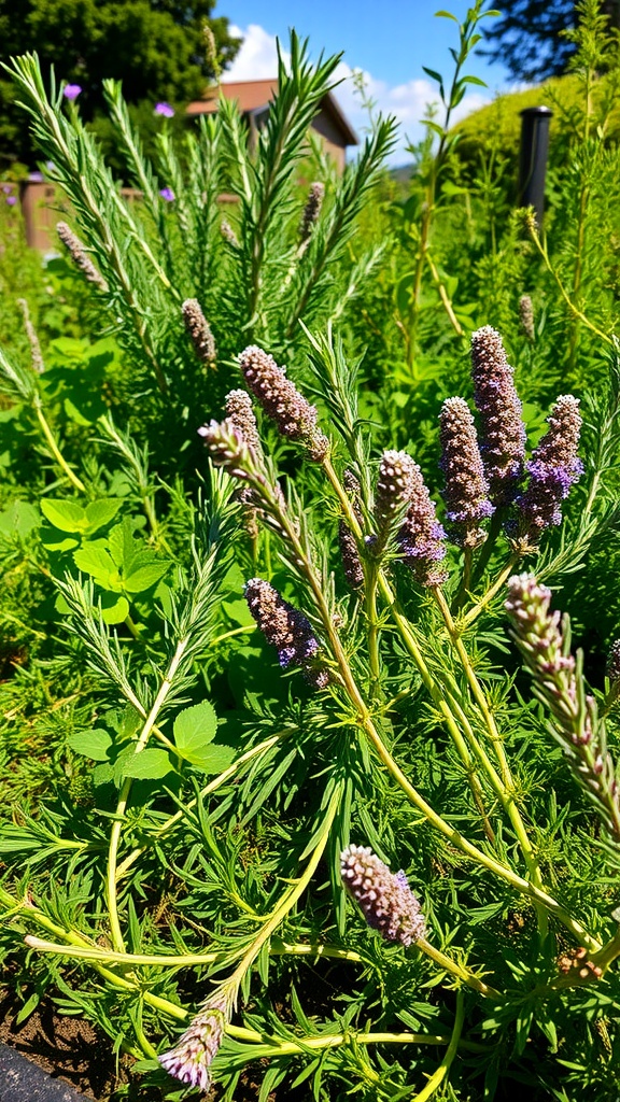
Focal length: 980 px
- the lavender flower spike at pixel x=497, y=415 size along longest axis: 6.8 centimetres.
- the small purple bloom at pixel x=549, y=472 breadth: 2.0 centimetres.
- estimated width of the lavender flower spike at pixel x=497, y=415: 1.5 centimetres.
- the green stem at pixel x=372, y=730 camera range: 34.3 centimetres.
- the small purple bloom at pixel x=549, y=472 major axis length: 5.9 centimetres.
